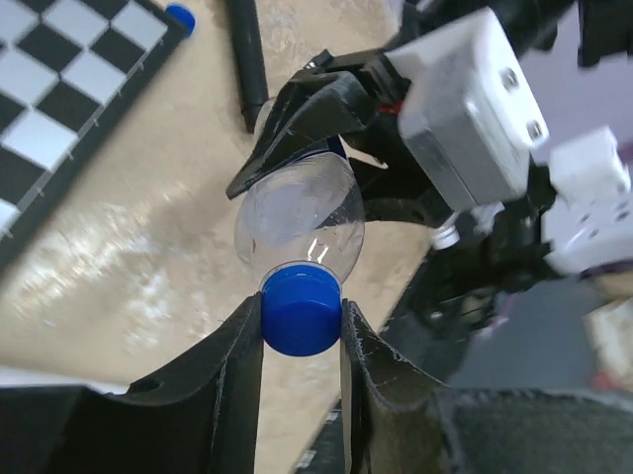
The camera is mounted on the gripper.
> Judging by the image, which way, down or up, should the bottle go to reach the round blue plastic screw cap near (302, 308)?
down
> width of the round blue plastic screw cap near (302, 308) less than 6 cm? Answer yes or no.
Yes
